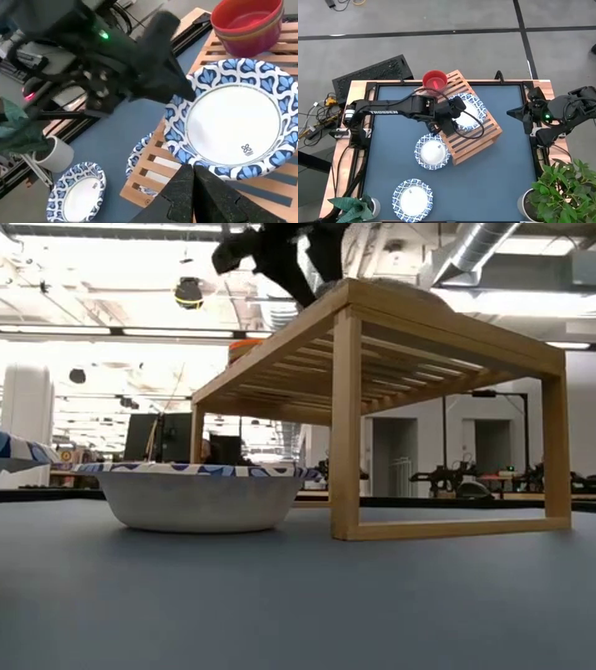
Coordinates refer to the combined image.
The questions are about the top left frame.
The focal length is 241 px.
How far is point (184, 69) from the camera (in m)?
0.77
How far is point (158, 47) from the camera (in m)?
0.27
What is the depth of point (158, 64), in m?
0.28
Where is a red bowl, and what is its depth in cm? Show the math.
Pixel: (246, 17)
Edges: (213, 28), (280, 28)
Size in pixels = 280 - 213 = 67 px
Physical size ≈ 11.5 cm
Distance = focal length · physical size / size in pixels = 241 · 11.5 / 67 = 41.4 cm
